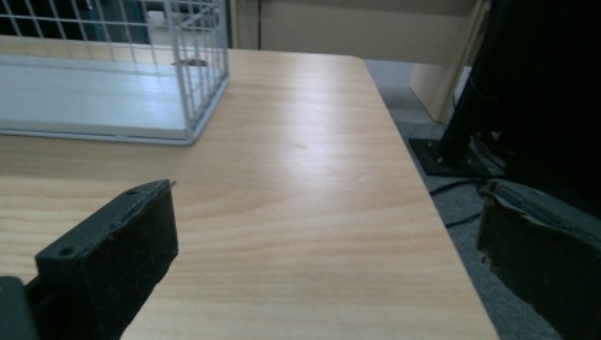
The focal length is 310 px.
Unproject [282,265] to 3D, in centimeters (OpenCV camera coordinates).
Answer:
(-0.9, 5.3, 17.0)

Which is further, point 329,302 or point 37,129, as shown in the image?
point 37,129

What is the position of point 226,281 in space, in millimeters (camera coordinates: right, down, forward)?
(-39, 59, 161)

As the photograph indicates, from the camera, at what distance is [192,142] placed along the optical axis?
0.260 metres

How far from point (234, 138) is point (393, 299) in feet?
0.607

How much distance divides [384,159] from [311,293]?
0.139 m

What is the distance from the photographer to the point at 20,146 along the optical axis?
0.251 metres

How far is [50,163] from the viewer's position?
0.235 meters

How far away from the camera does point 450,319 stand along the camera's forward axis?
149 mm

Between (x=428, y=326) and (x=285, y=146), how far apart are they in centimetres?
17.1

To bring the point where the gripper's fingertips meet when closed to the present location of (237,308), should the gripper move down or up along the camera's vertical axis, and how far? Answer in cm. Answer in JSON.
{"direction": "down", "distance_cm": 6.1}

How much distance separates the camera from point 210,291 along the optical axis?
0.156 m

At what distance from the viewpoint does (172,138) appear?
25.6 cm

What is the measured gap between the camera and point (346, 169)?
0.244 meters

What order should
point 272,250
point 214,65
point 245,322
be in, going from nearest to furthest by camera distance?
point 245,322 < point 272,250 < point 214,65

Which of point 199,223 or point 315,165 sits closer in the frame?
point 199,223

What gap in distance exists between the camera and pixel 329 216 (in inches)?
7.98

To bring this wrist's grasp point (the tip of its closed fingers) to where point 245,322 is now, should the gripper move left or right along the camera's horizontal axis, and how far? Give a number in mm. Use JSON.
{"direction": "left", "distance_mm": 34}

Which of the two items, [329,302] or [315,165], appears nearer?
[329,302]

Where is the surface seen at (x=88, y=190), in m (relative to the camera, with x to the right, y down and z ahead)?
(-0.147, 0.015, 0.212)

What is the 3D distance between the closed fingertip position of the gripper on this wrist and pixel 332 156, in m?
0.148

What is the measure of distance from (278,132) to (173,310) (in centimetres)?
17.7

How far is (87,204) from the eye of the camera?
7.93 inches

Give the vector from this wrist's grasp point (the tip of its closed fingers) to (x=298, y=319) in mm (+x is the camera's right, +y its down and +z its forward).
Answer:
(-10, 65, 34)

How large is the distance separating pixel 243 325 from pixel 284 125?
0.191 metres

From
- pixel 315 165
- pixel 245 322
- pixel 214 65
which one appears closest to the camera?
pixel 245 322

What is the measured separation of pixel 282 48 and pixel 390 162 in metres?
1.480
